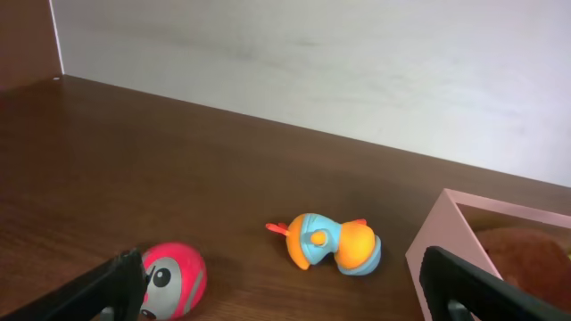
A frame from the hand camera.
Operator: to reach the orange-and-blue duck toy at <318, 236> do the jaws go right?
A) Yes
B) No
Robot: A)
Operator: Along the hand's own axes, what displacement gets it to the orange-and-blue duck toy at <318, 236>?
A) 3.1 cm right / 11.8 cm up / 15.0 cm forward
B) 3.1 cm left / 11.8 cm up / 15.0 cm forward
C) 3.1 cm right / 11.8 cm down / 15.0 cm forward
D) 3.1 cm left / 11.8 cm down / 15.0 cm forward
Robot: C)
